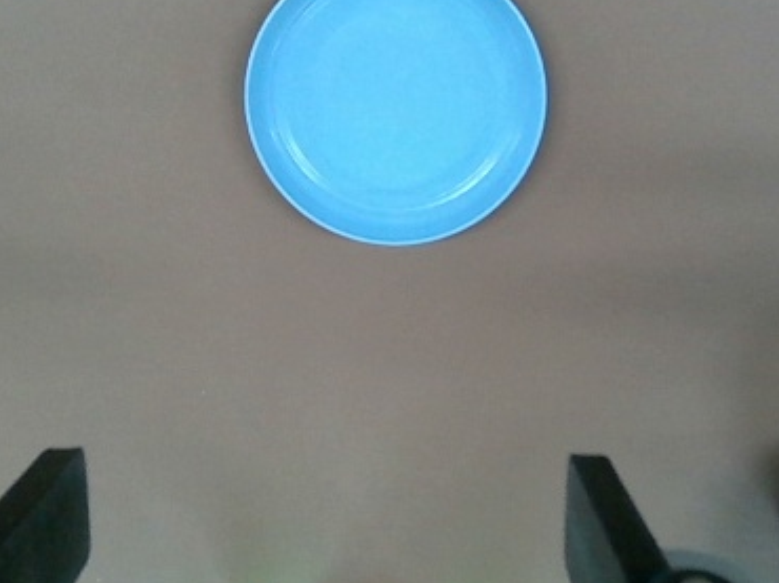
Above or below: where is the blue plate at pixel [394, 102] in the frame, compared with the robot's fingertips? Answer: The blue plate at pixel [394, 102] appears above the robot's fingertips in the frame.
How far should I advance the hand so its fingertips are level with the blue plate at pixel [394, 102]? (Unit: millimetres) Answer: 406 millimetres in the pointing direction.
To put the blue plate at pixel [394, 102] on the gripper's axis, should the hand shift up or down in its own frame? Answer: Move up.
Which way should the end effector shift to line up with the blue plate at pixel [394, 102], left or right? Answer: Right, no doubt.
